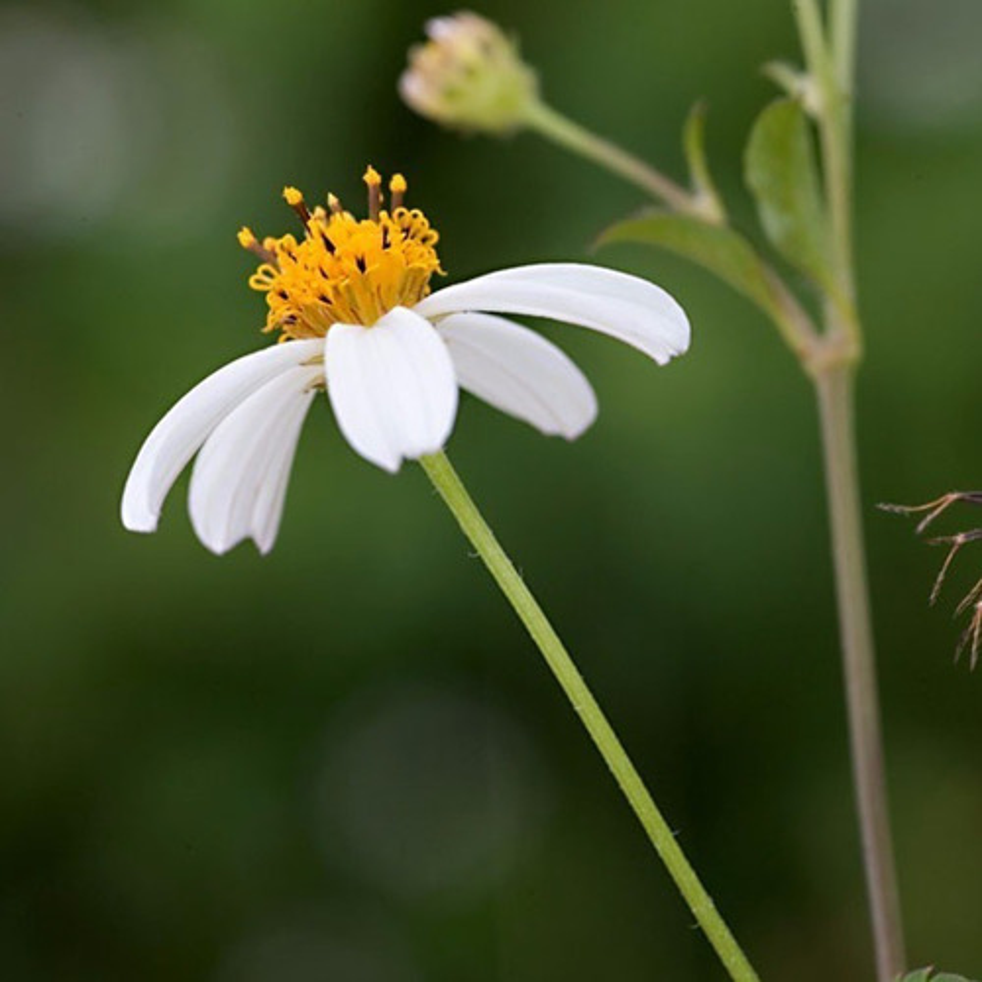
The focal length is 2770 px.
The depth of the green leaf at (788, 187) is 16.5 centimeters.
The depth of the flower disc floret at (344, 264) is 14.4 centimeters.
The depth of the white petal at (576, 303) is 13.1 centimeters.
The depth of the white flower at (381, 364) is 13.0 centimeters.
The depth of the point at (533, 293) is 13.1 centimeters.
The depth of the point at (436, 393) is 12.6 centimeters.
